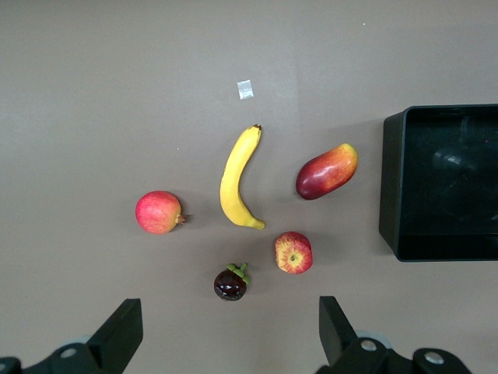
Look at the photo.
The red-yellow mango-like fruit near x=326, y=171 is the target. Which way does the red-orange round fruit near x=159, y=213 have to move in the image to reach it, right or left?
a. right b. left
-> a
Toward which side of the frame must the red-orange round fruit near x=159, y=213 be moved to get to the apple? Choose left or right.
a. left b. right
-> b
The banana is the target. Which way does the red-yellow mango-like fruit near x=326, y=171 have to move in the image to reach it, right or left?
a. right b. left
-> b
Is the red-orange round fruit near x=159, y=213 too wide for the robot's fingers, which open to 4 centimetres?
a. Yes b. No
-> a
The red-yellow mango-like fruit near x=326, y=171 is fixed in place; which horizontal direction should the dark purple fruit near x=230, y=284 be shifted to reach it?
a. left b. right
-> b
